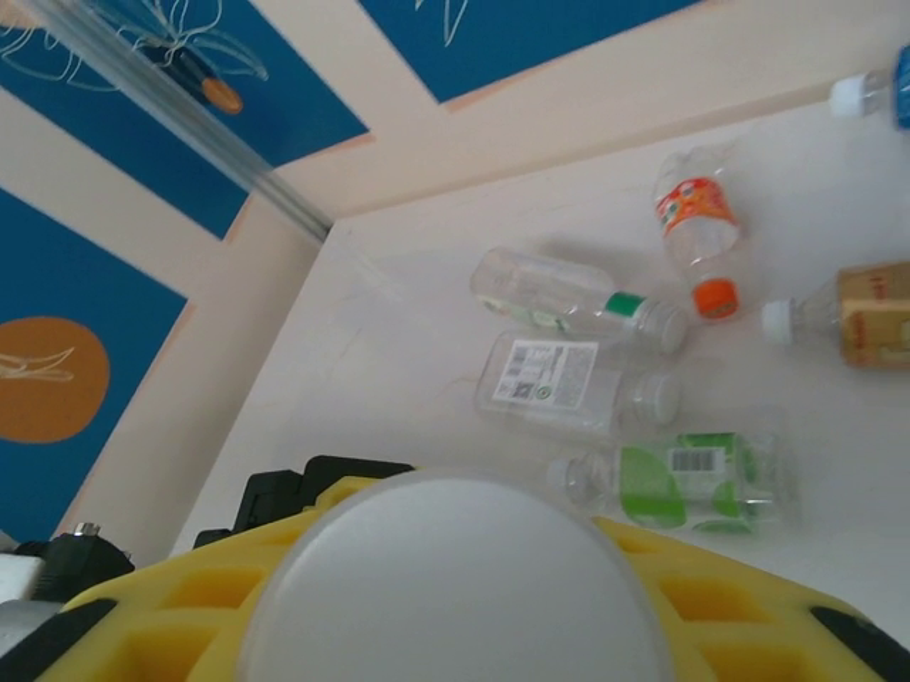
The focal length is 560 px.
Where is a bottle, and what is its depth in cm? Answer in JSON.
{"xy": [535, 290], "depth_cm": 50.9}
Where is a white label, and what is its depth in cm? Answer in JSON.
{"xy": [548, 372], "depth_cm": 46.2}
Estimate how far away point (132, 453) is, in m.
0.781
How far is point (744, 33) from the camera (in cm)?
47.2
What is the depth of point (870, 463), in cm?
34.1
